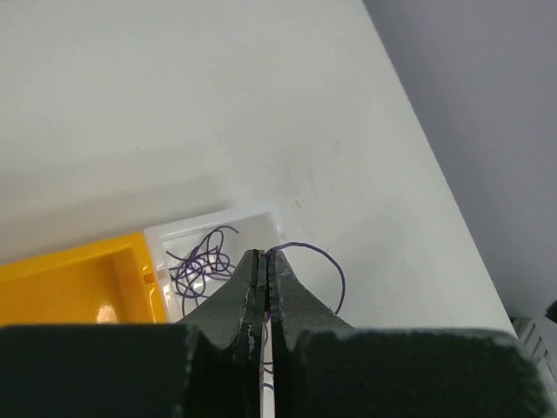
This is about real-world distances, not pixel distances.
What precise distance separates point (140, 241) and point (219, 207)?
128 mm

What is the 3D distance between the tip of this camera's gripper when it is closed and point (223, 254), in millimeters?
244

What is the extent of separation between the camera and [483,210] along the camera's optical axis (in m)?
0.646

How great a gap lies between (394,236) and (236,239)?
24.8 centimetres

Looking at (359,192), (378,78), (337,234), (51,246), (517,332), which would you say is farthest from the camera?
(517,332)

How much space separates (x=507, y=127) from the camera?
22.30 inches

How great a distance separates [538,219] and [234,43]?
52.6 centimetres

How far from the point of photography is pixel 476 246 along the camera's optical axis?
683 mm

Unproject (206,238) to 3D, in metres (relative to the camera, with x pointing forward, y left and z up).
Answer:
(0.378, 0.072, -0.029)

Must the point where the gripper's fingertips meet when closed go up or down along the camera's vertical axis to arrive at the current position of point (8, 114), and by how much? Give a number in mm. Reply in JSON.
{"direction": "up", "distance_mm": 99}

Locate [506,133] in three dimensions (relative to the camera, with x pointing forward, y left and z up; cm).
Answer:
(57.1, -34.4, 11.3)

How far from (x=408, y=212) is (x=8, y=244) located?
486 mm

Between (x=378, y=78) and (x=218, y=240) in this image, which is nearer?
(x=218, y=240)

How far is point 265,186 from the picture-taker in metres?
0.433

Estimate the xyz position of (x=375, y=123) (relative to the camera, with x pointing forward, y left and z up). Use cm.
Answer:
(55.8, -14.2, 12.6)

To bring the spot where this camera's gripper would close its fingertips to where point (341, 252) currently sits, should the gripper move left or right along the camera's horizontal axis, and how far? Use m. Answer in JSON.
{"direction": "right", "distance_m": 0.082}

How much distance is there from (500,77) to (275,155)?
0.360m

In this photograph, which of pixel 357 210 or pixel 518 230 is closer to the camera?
pixel 357 210

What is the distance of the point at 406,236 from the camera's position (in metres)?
0.546

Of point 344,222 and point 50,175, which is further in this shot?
point 344,222

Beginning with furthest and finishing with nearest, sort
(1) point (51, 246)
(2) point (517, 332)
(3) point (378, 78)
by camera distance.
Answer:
(2) point (517, 332)
(3) point (378, 78)
(1) point (51, 246)

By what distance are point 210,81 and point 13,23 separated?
18.4 centimetres

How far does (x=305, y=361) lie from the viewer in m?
0.033

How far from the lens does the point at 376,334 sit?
0.034 m

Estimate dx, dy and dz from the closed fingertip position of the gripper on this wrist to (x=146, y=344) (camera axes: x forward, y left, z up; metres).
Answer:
(-0.116, 0.008, 0.008)

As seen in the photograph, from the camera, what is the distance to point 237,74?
44.2 centimetres

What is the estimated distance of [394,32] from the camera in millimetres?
625
